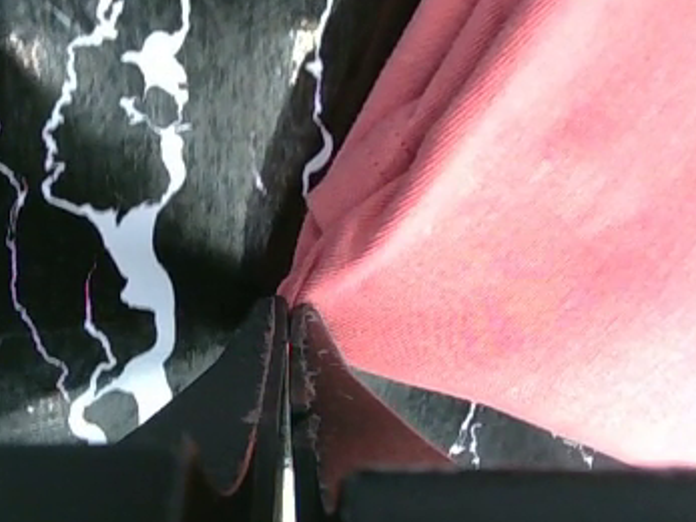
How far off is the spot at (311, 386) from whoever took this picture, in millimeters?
100 mm

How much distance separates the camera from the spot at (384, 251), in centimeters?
13.8 cm

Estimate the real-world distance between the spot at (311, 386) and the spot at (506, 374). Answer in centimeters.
8.4 cm

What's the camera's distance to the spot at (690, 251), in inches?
7.4 in

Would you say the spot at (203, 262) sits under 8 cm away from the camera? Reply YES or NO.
NO

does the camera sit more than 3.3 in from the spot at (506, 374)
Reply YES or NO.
YES

